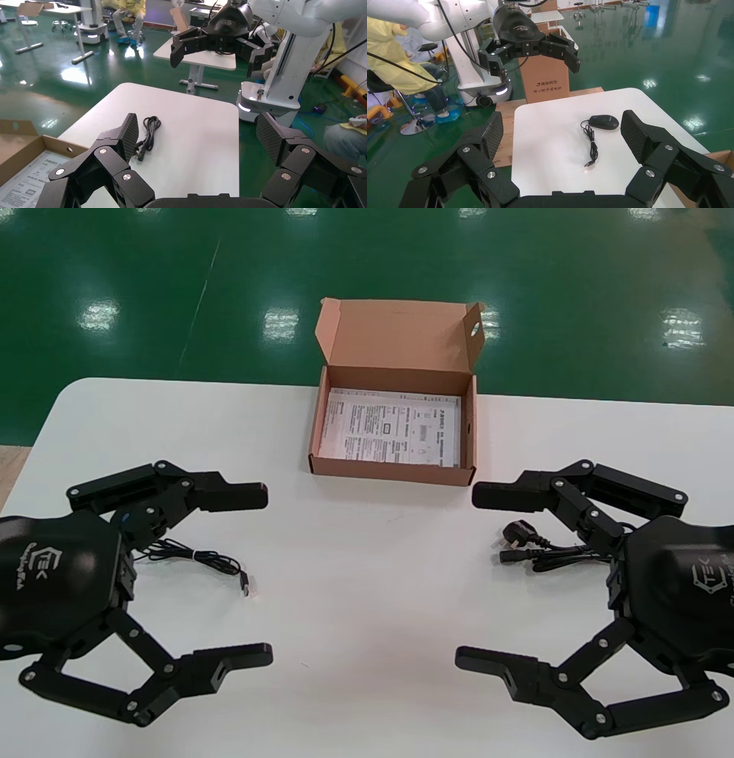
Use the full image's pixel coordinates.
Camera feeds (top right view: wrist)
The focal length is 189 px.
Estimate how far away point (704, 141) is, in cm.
157.8
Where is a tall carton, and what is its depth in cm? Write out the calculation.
Location: (544, 78)
Edges: (523, 81), (568, 73)
Size in pixels = sqrt((568 - 523)^2 + (81 - 73)^2) = 46 px
Actual size: about 39.6 cm
Distance = focal length * actual size / size in pixels = 189 * 39.6 / 46 = 162.7 cm
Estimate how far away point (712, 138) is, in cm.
158.8
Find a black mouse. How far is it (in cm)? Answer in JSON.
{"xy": [603, 122], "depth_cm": 68.2}
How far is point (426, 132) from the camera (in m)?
2.233
